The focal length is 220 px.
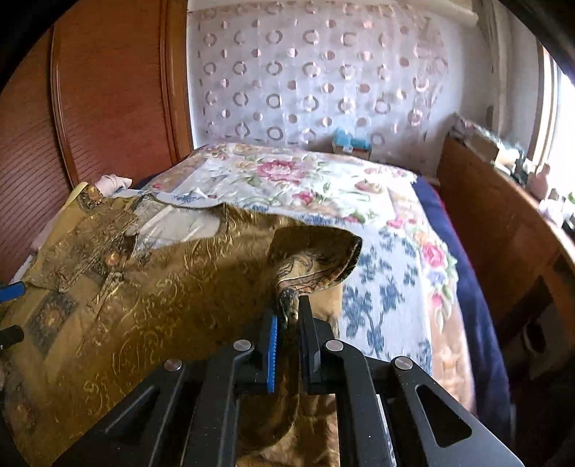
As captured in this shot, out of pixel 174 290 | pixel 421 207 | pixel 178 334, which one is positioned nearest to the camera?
pixel 178 334

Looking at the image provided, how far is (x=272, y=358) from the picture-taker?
7.0 cm

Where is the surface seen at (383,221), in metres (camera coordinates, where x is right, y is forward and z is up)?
(0.371, 0.823, 0.051)

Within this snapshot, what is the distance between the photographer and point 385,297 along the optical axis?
235mm

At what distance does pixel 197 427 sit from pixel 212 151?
1.461 metres

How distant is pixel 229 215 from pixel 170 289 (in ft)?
0.479

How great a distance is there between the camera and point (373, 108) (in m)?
1.615

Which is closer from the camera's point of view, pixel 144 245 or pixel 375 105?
pixel 144 245

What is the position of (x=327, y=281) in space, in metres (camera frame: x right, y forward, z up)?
(0.024, 0.134, -0.029)

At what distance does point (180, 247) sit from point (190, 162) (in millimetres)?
1077

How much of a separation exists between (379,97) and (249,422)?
208.0cm

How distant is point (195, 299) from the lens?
0.710ft

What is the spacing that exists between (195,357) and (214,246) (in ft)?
0.481

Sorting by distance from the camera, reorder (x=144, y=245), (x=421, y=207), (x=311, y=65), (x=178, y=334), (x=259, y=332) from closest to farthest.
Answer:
(x=259, y=332), (x=178, y=334), (x=144, y=245), (x=421, y=207), (x=311, y=65)

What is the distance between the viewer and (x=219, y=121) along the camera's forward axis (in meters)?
1.980

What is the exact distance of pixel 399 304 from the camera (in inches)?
8.93

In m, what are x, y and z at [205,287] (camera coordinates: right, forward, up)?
(-0.089, 0.230, -0.058)

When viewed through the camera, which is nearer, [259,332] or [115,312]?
[259,332]

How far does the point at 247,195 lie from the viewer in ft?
3.069

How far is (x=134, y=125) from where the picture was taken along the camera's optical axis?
33.90 inches

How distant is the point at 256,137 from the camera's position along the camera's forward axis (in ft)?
6.628

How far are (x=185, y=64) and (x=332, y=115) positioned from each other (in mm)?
1535
